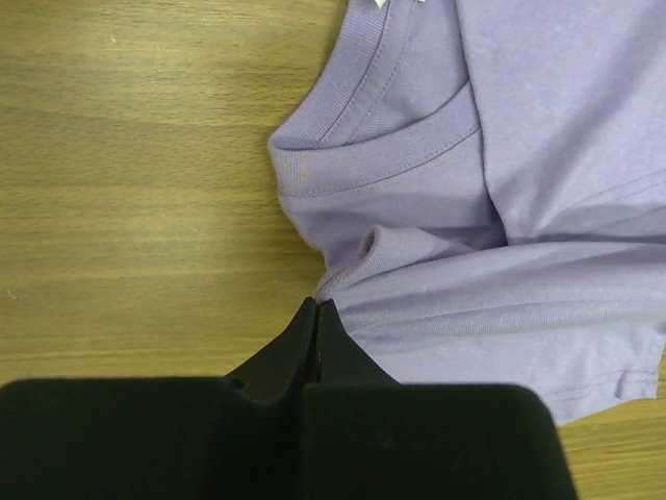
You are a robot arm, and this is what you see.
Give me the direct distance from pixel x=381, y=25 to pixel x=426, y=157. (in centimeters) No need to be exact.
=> 6
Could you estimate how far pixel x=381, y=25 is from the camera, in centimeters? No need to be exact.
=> 16
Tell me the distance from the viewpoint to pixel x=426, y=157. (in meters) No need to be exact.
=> 0.18
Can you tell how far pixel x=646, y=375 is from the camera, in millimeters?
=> 252
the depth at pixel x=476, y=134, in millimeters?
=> 181
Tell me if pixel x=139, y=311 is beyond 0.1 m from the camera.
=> yes
